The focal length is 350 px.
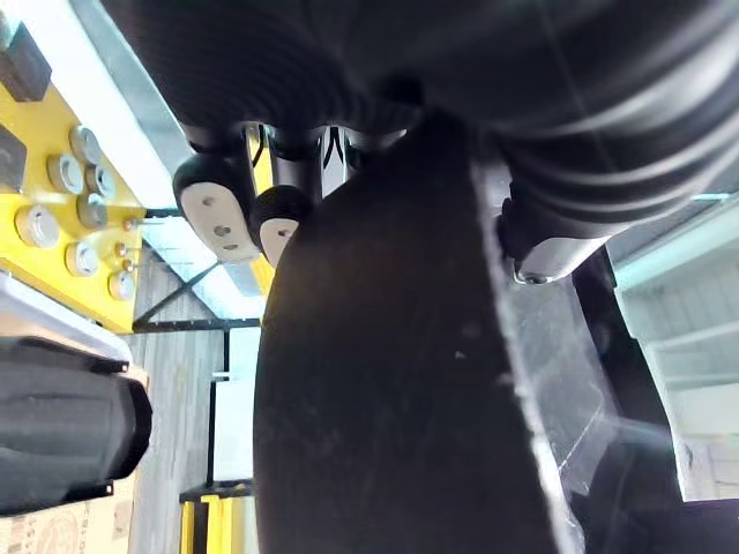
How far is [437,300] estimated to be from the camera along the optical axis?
61 mm

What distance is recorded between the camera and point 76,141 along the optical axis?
2.741ft

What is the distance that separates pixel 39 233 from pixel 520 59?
955mm

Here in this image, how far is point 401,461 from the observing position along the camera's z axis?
2.46 inches

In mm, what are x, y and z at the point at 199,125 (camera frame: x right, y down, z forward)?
(-40, -38, 80)

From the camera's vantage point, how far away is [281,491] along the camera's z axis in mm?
74

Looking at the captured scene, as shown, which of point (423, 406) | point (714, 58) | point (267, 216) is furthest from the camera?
point (267, 216)

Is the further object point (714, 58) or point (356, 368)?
point (356, 368)

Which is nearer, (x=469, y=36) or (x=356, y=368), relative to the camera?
(x=469, y=36)

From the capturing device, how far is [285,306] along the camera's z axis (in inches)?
3.15

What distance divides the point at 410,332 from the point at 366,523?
1.40 inches

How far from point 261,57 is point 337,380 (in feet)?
0.20

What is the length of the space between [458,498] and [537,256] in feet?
0.18

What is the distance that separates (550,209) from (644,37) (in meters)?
0.03

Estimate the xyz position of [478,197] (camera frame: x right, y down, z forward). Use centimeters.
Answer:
(1.9, -1.7, 6.3)

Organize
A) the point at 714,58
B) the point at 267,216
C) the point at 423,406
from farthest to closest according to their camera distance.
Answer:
the point at 267,216, the point at 423,406, the point at 714,58

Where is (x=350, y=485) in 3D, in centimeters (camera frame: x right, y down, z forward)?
(-0.5, 3.7, 6.5)

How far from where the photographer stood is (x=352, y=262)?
0.235ft

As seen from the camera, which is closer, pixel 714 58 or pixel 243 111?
pixel 714 58

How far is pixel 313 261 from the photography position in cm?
7.8

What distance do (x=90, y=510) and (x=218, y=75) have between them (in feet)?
1.53

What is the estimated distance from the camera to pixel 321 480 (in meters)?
0.07

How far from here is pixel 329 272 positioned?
0.243ft
